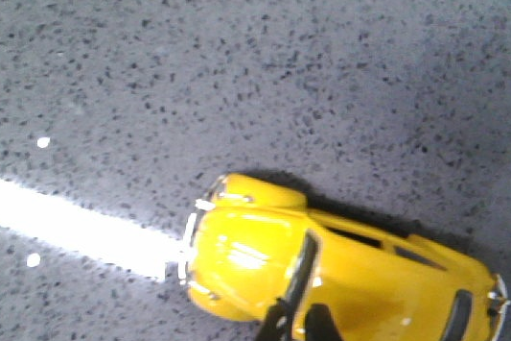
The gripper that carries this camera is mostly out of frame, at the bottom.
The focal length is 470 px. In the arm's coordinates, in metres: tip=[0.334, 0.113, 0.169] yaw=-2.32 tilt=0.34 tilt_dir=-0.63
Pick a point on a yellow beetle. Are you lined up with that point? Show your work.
Yellow beetle: at (419, 307)
Going straight down, the gripper lands at: (303, 293)
Error right in the picture ≈ 0.035 m
Error up in the picture ≈ 0.002 m
Picture right, in the arm's axes = (cos(yaw), sin(yaw)) = (cos(-2.32), sin(-2.32)) = (-0.681, -0.732)
Picture up, in the arm's axes = (-sin(yaw), cos(yaw)) = (0.732, -0.681)
Move = error right * picture right + error up * picture up = 0.035 * (-0.681, -0.732) + 0.002 * (0.732, -0.681) = (-0.022, -0.027) m
Goal = tip + move = (0.334, 0.113) + (-0.022, -0.027) = (0.312, 0.086) m
Distance to move = sqrt((-0.022)^2 + (-0.027)^2) = 0.035 m
Lined up (within 0.02 m)? 0.035 >= 0.02, so no
